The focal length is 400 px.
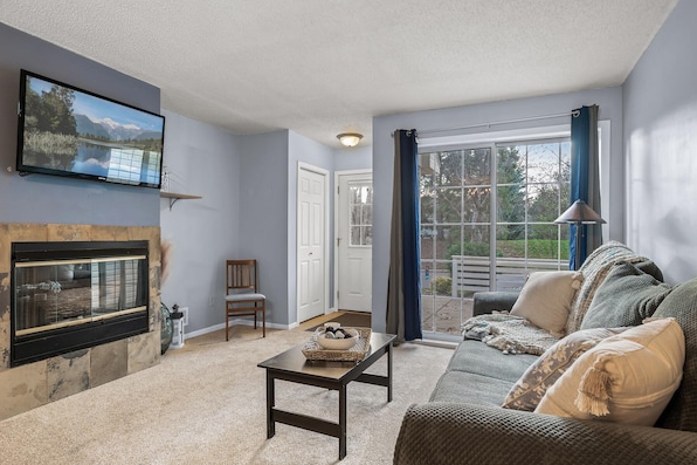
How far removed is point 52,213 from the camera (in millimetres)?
2842

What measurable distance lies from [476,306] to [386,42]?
2.05 m

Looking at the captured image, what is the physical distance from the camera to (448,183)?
168 inches

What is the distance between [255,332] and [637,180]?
4129mm

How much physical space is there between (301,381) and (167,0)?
2.24m

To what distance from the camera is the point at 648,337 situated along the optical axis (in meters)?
1.03

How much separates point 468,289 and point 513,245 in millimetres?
654

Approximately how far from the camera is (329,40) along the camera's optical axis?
271cm

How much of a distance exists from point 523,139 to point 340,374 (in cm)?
310

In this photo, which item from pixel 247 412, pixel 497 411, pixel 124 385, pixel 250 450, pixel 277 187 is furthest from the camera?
pixel 277 187

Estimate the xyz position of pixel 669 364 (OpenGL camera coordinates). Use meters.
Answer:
(0.80, -0.33, -0.97)

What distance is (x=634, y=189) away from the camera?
3.08 metres

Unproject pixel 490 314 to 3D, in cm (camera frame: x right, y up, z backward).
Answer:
(105, -60, -289)

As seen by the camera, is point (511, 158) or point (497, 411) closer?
point (497, 411)

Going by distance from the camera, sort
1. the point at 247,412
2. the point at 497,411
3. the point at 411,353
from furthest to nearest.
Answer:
the point at 411,353 → the point at 247,412 → the point at 497,411

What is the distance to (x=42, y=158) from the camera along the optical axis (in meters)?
2.71

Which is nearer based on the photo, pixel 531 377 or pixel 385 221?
pixel 531 377

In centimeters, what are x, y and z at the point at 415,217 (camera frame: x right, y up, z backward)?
(71, 16, -418)

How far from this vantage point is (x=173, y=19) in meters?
2.48

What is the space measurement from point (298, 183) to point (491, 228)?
2.51 meters

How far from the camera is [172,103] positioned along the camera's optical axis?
4.10 meters

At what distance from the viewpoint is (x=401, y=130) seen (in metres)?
4.22

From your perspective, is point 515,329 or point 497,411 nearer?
point 497,411
